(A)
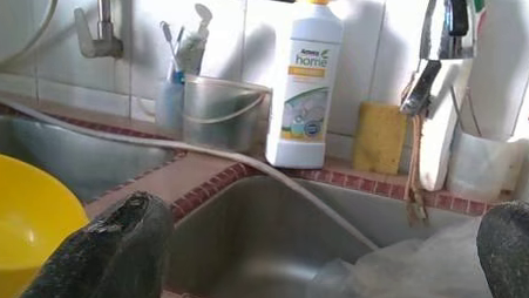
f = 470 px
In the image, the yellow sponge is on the right.
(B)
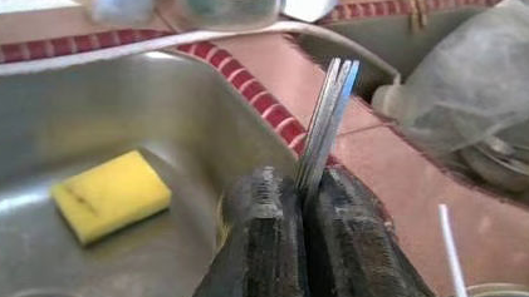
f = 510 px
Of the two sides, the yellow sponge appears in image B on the left.
